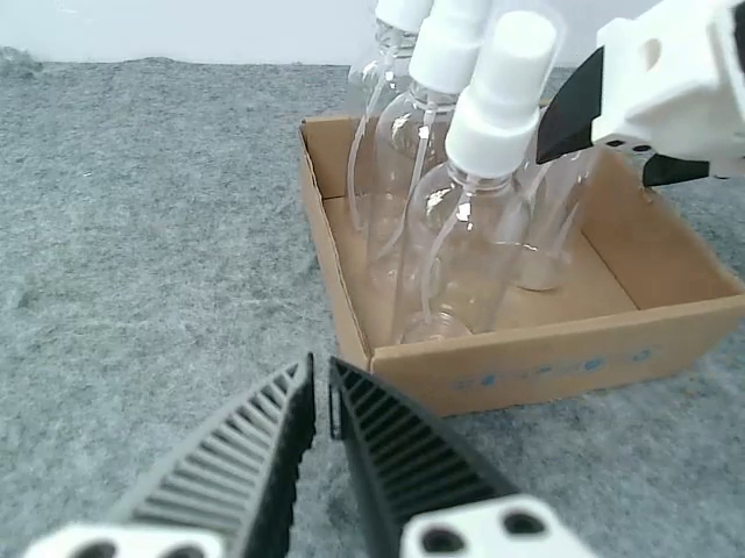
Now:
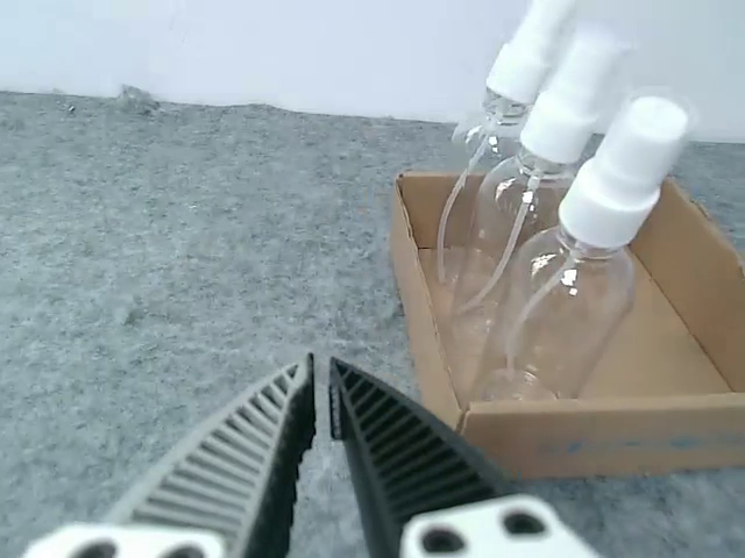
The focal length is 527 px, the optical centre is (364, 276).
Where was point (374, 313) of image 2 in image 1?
[289, 268]
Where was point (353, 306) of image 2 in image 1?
[267, 263]
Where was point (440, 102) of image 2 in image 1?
[351, 44]
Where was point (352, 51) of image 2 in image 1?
out of view
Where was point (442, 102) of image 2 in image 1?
[353, 43]
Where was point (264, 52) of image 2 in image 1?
[153, 0]
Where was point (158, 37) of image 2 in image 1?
out of view
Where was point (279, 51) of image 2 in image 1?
out of view
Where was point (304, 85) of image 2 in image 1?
[202, 33]
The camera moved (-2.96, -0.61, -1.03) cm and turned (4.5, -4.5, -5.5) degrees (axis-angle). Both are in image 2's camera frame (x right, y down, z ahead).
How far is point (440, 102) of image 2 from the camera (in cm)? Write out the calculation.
In image 1: (351, 44)
Lens distortion: small
Corrected for the turn = (351, 44) rotated by (-4.5, 4.5, 5.5) degrees = (412, 93)
Parallax in x = 412 - 440 = -28 px
Pixels from centre = 412 - 364 = 48 px
Depth = (focal length * move right - pixels from centre * move ahead) / parallax = (527 * (-2.96) - 48 * (-1.03)) / (-28) = (-1559.92 - (-49.44)) / (-28) = -1510.48 / (-28) = 53.9 cm
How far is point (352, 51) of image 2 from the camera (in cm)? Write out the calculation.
In image 1: out of view, so can't triangulate
Estimated depth: about 50.2 cm
